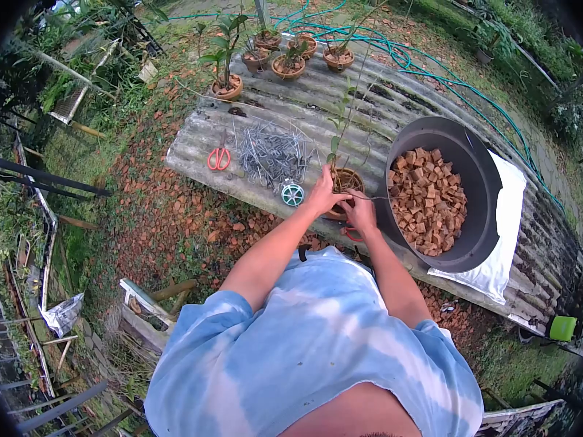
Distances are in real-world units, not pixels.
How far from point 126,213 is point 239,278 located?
1.75 meters

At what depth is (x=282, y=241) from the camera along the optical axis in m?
0.46

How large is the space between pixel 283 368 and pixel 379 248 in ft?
1.32

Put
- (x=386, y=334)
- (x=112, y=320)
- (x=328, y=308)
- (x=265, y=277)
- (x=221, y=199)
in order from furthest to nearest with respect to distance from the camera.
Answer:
(x=221, y=199), (x=112, y=320), (x=265, y=277), (x=328, y=308), (x=386, y=334)

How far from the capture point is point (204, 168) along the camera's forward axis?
35.67 inches

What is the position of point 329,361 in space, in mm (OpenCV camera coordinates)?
(36, 139, 185)

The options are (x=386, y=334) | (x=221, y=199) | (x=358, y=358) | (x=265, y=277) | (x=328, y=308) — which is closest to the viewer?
(x=358, y=358)

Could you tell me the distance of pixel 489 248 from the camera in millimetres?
492

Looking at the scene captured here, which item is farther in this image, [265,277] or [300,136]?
[300,136]

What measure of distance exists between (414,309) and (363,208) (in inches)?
11.76

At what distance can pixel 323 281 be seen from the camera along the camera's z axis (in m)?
0.39

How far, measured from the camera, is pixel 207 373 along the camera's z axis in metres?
0.17

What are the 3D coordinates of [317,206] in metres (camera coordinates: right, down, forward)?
(0.065, -0.030, 0.558)

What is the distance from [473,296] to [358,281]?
2.863ft

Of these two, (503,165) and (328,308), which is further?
(503,165)

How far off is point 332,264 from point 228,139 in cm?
72.9

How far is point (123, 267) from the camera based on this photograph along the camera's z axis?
146.4 cm

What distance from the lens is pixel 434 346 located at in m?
0.23

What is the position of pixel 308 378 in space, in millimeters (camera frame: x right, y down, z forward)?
(15, 145, 166)

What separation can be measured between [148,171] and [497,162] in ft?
7.41

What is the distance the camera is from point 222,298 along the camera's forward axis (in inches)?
11.92

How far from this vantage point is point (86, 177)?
4.923 feet

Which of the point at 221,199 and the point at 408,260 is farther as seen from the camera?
the point at 221,199
